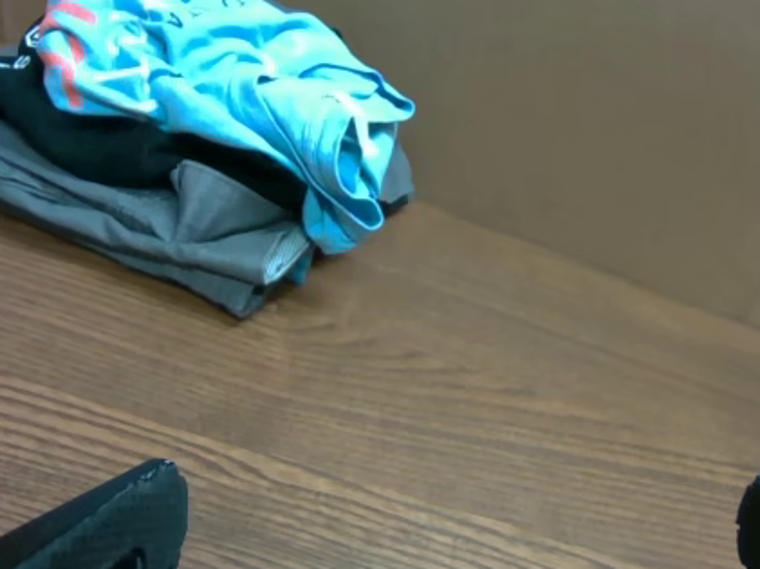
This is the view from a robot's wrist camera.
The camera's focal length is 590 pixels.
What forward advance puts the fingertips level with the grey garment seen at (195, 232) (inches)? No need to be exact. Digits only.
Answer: 10
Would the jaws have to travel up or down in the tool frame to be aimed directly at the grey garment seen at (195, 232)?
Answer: down
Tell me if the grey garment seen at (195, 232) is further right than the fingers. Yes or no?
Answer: No
